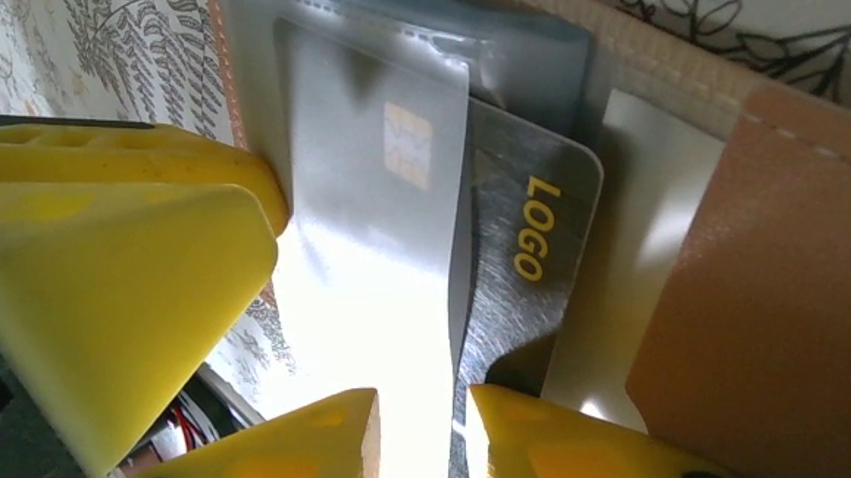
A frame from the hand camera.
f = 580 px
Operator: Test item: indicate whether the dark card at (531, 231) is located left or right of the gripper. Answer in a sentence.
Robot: Aligning the TCP with the dark card at (531, 231) requires a shift to the right.
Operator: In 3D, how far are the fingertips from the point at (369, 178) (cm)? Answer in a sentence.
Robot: The gap between the jaw tips and the point at (369, 178) is about 3.9 cm.
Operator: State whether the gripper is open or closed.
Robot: Open, with a gap between the fingers
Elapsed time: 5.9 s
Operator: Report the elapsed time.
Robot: 5.9 s
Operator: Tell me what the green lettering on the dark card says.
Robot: The lettering on the dark card is yellow, not green, and it says "LOGO".
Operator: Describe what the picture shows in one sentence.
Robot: Yellow gripper fingers reach over a brown-trimmed wallet or holder with clear pockets, which holds a pale card with a chip and a dark, scratched card.
